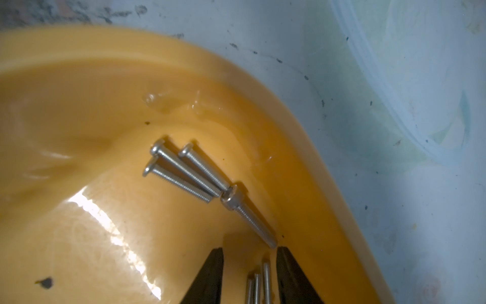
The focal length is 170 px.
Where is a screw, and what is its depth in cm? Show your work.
Pixel: (159, 150)
Endpoints: (153, 144), (210, 194)
Apparent size = sqrt((210 - 153)^2 + (194 - 144)^2) = 76 px
Real size ≈ 3.9 cm
Depth = focal length * real size / apparent size = 170 * 3.9 / 76 = 8.7 cm
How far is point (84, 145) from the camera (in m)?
0.078
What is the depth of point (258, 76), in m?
0.109
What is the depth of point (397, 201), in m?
0.160
